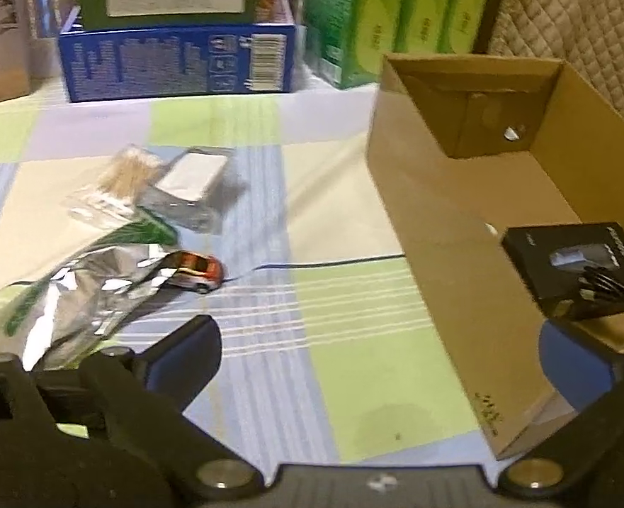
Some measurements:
the cotton swab packet at <120, 181> camera depth	48 cm
range to the checked tablecloth at <290, 313>	43 cm
depth reading for the open cardboard box at <453, 270>	37 cm
the toy car at <195, 274> depth value	42 cm
the grey-white packet at <195, 185> distance from lens	46 cm
camera-nearest of the spot at <20, 193> and the silver foil bag at <92, 291>	the silver foil bag at <92, 291>
farther of the black product box at <574, 267> and the spot at <302, 141>	the spot at <302, 141>
larger camera distance the spot at <482, 167> or the spot at <193, 313>	the spot at <482, 167>
